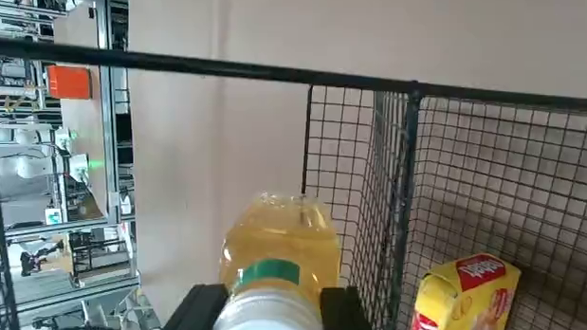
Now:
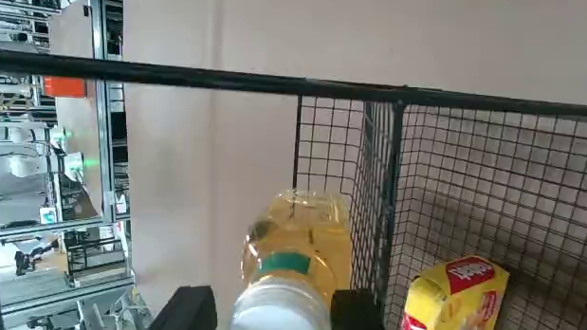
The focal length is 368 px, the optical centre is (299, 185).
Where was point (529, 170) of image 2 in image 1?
[541, 166]
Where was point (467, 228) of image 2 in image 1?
[477, 224]
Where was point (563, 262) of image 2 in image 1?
[576, 259]
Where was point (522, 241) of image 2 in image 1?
[534, 238]
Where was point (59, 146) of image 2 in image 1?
[64, 147]
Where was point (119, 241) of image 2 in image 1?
[123, 242]
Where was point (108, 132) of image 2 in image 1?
[113, 133]
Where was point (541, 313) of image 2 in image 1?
[554, 311]
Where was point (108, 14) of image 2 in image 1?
[113, 16]
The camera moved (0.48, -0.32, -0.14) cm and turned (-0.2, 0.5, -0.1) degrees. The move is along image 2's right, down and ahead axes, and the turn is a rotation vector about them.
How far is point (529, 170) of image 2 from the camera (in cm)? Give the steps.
Match in image 1: (541, 166)
Lens distortion: small
Corrected for the turn = (541, 166) rotated by (0.2, -0.5, 0.1) degrees = (537, 165)
Disparity in x = 537 − 529 = 8 px, too small to triangulate
Depth ≈ 30.2 cm
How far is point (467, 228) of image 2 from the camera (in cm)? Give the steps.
Match in image 1: (477, 224)
Lens distortion: small
Corrected for the turn = (477, 224) rotated by (0.2, -0.5, 0.1) degrees = (473, 223)
Disparity in x = 473 − 467 = 6 px, too small to triangulate
Depth ≈ 34.8 cm
